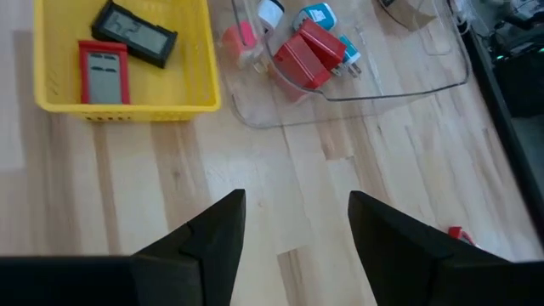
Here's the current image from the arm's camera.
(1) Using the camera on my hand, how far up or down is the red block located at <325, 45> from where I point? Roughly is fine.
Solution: Up 6 centimetres.
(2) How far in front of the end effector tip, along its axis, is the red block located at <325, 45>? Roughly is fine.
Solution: 22 centimetres.
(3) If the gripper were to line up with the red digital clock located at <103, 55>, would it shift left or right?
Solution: Left.
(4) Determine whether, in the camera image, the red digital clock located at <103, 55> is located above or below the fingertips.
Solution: Above.
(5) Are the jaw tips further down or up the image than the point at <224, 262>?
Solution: Up.
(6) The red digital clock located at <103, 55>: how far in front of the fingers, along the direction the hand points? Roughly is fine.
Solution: 15 centimetres.
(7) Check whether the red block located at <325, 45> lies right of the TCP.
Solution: Yes.
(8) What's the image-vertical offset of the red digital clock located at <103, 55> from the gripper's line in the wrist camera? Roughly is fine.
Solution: Up 5 centimetres.
